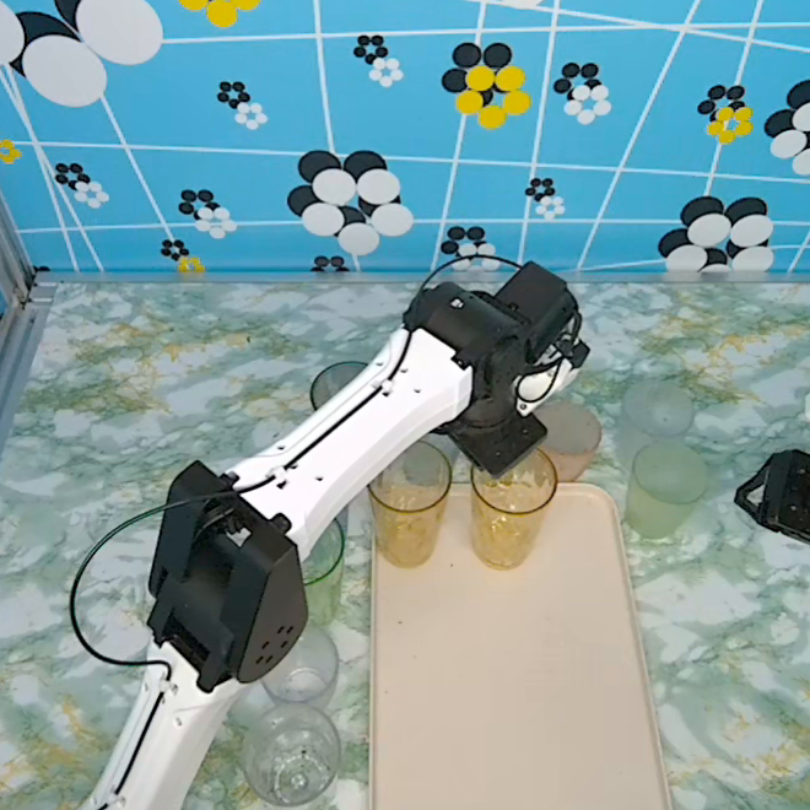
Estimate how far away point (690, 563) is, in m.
0.96
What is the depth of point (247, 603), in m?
0.54
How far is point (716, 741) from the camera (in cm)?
84.7
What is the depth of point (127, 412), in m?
1.10
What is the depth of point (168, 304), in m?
1.21
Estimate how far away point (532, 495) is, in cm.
93.3
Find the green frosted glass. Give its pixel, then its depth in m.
(657, 509), 0.992 m
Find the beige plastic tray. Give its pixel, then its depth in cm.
(506, 717), 84.9 cm
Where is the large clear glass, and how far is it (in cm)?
(291, 752), 83.8 cm
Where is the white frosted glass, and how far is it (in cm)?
(654, 410), 103.1 cm
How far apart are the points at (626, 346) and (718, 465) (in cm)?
19.8
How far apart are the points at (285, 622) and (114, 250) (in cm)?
81.1
